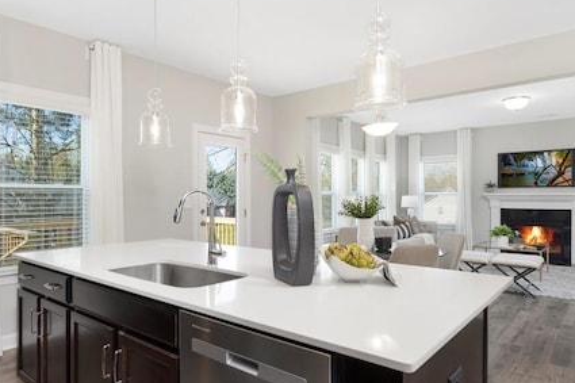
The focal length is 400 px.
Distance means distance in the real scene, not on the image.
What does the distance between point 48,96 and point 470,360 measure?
3.83 metres

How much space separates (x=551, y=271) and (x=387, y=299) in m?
7.02

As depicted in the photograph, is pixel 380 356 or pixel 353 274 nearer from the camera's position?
pixel 380 356

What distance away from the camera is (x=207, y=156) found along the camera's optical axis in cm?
512

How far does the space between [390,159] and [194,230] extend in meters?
5.78

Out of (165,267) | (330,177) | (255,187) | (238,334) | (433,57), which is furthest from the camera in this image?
(330,177)

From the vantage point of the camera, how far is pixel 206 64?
4.62 metres

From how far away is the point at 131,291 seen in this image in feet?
5.23

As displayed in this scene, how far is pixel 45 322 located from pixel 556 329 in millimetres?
4304

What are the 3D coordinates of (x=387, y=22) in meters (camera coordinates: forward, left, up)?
(1.99, -0.48, 0.81)

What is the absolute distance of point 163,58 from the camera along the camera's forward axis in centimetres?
443

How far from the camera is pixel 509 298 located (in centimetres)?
509

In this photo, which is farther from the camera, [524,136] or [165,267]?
[524,136]

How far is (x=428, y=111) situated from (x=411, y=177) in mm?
2777

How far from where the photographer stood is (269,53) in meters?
4.31

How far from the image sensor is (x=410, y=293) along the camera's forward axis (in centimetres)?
157

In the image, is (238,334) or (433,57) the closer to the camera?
(238,334)

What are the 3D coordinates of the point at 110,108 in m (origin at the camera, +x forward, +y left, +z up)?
(3.96, 1.76, 0.82)

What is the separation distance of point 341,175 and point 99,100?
4.60 meters

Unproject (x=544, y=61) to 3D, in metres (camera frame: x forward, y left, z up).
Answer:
(3.90, -2.40, 1.21)

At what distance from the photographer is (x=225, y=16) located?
346 centimetres

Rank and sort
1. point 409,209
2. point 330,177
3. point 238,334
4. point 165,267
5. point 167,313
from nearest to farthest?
point 238,334
point 167,313
point 165,267
point 330,177
point 409,209

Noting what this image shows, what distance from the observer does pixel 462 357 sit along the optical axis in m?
1.39
